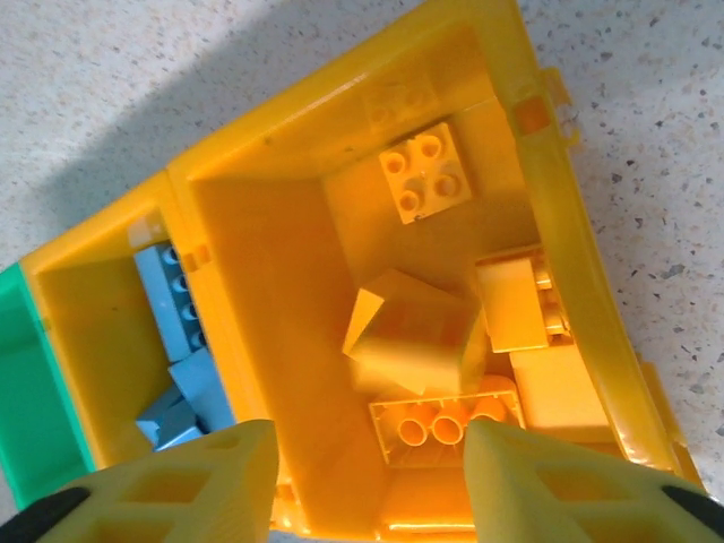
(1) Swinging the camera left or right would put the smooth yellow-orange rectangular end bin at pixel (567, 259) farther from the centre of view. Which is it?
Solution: Left
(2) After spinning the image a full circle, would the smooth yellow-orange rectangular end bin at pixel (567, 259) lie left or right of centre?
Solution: Right
